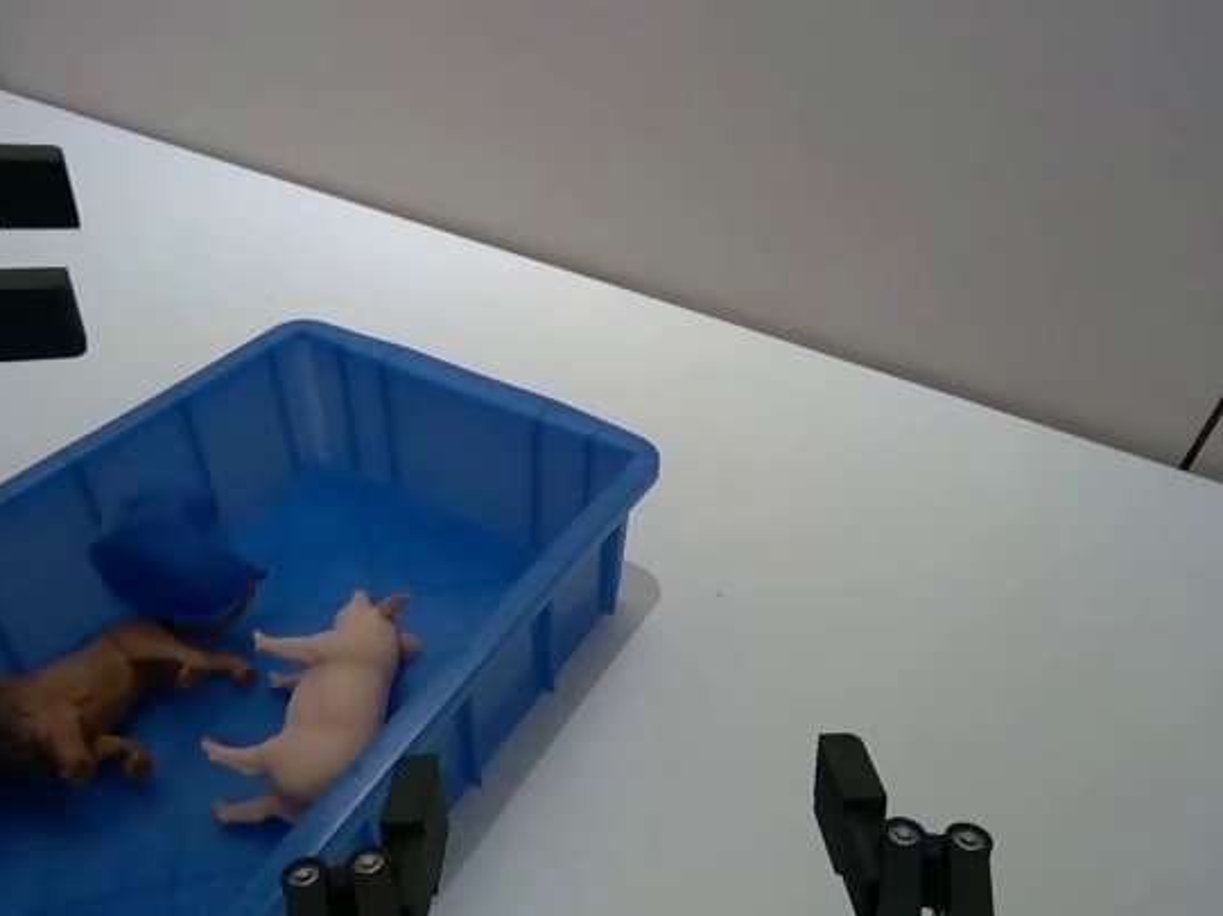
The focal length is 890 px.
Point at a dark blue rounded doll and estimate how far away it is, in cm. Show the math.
Pixel: (163, 555)
Edges: (122, 503), (236, 617)
Span in the image = sqrt((236 - 122)^2 + (617 - 503)^2) = 161 px
Real span: about 5.8 cm
Distance from the camera = focal length * real span / span in the image = 890 * 5.8 / 161 = 32.1 cm
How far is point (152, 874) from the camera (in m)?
0.270
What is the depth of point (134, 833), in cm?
27.9
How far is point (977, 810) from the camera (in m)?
0.306
